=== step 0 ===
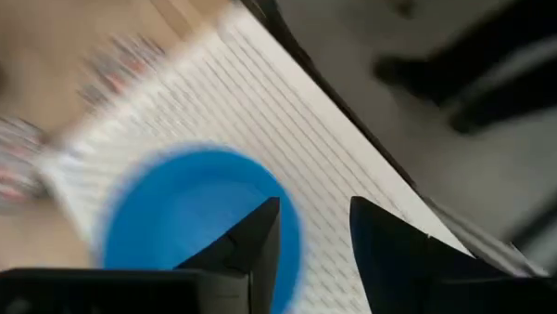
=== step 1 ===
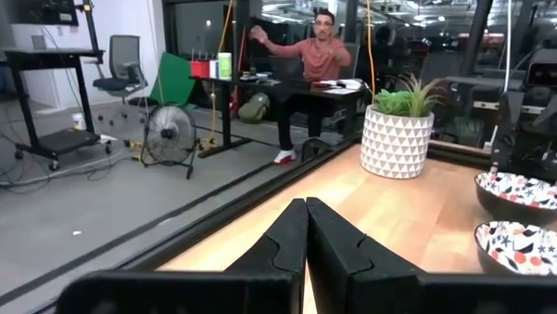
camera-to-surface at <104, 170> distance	253.4 cm
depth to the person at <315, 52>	229.7 cm
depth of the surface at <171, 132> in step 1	252.5 cm
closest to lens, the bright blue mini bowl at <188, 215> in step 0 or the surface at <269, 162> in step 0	the bright blue mini bowl at <188, 215> in step 0
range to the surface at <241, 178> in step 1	249.1 cm
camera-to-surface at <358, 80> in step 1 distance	243.2 cm
